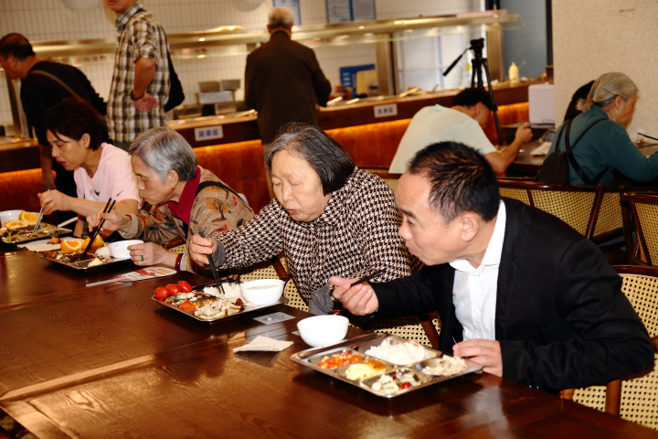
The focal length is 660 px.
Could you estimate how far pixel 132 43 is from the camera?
4.09 m

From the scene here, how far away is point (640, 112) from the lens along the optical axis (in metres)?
4.16

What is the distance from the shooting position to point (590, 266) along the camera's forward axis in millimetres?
1400

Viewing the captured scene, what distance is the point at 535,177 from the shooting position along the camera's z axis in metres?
3.65

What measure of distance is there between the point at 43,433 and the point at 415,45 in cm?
885

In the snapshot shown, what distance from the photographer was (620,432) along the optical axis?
1.07m

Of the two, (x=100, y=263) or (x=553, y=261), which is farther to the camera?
(x=100, y=263)

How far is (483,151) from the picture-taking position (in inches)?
155

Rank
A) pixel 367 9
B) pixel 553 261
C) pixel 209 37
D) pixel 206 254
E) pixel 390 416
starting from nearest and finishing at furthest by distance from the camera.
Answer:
pixel 390 416 → pixel 553 261 → pixel 206 254 → pixel 209 37 → pixel 367 9

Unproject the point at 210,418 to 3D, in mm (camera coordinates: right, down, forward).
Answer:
(-217, 365, 1219)

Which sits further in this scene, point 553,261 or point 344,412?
point 553,261

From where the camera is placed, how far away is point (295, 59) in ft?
16.5

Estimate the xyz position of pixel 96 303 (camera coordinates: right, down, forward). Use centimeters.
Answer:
(-72, 26, 207)

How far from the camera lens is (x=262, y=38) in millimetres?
5910

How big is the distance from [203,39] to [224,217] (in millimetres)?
3583

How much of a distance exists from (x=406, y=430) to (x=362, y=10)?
849 centimetres

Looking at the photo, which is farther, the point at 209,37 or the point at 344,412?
the point at 209,37

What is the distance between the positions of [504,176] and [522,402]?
3089 millimetres

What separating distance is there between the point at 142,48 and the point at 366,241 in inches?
101

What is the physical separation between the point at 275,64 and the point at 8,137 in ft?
7.48

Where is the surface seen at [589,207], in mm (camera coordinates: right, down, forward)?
(1316, -62, 3348)

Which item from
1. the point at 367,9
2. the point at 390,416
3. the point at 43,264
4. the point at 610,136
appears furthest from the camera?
the point at 367,9

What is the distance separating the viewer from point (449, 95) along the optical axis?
6.83 m
